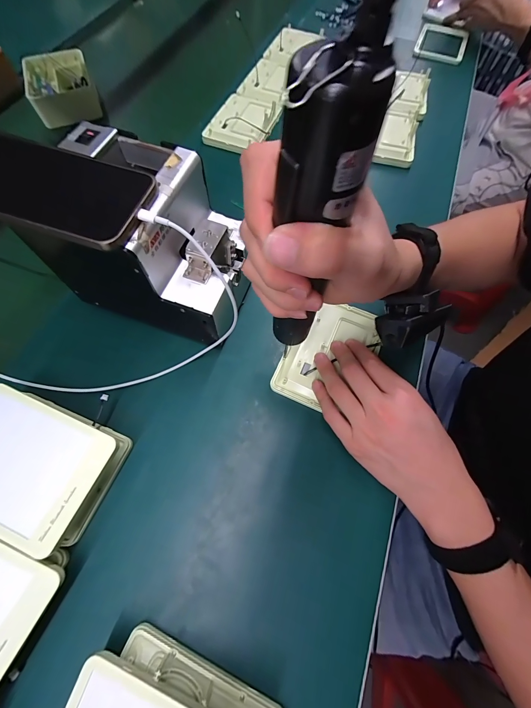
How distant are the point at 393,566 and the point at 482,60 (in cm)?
140.2

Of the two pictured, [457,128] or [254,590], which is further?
[457,128]

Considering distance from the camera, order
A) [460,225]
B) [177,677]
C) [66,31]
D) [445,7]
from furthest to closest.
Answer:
[66,31] → [445,7] → [460,225] → [177,677]

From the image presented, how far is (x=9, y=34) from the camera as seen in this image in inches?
32.39

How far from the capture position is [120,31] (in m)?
0.974

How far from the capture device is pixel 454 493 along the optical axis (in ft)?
0.834

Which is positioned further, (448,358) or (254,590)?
(448,358)

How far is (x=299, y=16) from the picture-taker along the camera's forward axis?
2.165 feet

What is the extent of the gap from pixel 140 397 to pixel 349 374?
22.2cm

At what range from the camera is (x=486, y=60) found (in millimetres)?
888

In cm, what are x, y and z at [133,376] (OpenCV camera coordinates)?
(-14.8, 2.5, 33.6)

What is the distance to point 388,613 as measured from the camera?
427 millimetres

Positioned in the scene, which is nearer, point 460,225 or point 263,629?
point 263,629

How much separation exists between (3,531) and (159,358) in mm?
190

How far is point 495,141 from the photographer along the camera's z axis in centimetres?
71.5

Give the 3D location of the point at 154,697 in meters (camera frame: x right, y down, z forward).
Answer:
(-0.074, 0.230, 0.209)

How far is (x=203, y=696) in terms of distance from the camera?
226mm

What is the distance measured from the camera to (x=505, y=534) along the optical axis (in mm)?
251

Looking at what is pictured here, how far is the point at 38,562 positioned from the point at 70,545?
30 mm

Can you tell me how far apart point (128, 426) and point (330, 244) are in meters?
0.281

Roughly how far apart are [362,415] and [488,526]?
0.426 ft

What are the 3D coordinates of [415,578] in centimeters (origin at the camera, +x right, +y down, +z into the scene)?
(20.4, 30.5, 41.2)

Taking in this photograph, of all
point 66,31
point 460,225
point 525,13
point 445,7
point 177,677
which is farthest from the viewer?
point 66,31
